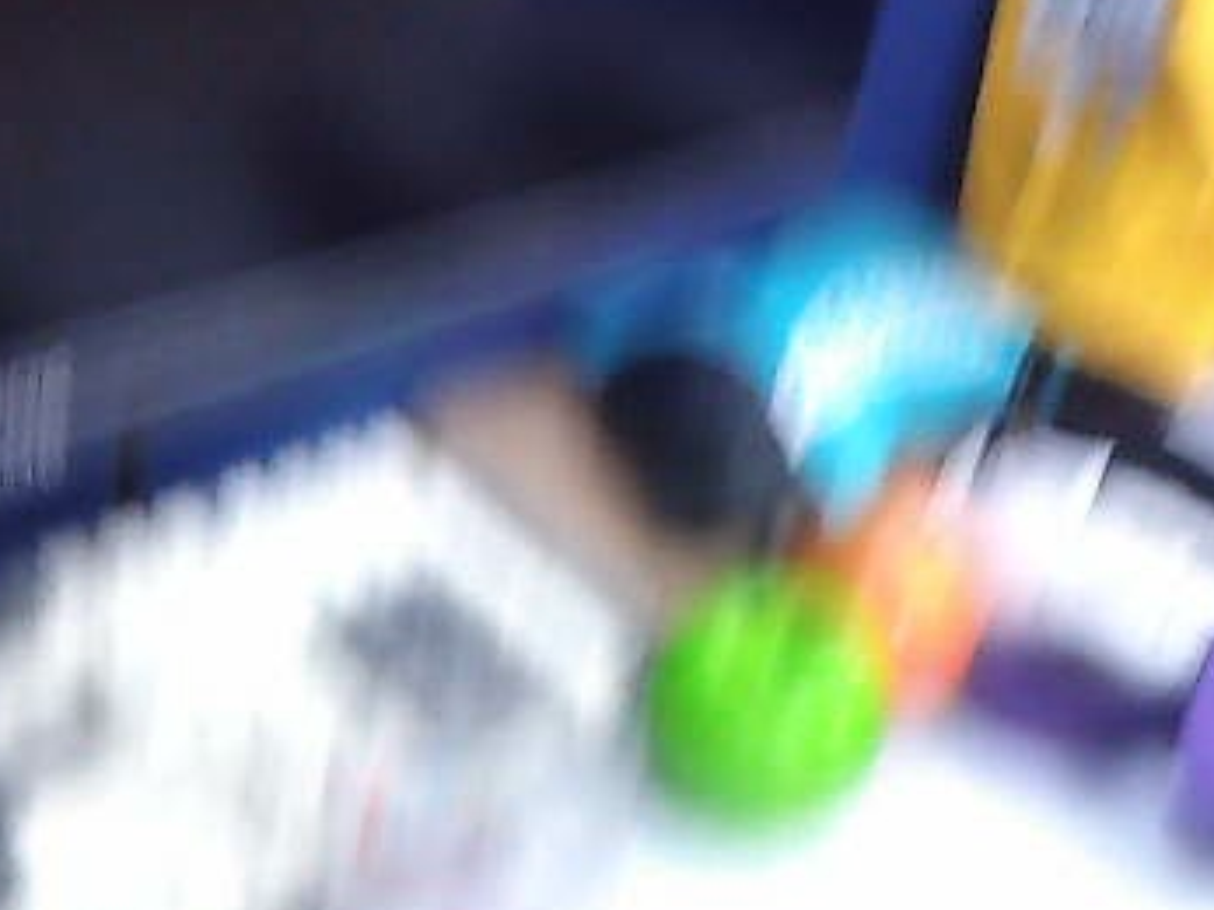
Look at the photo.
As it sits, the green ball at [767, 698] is 3 inches tall.
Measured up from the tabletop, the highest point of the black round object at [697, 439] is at 3 inches.
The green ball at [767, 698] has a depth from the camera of 19 inches.
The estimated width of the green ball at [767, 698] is 3 inches.
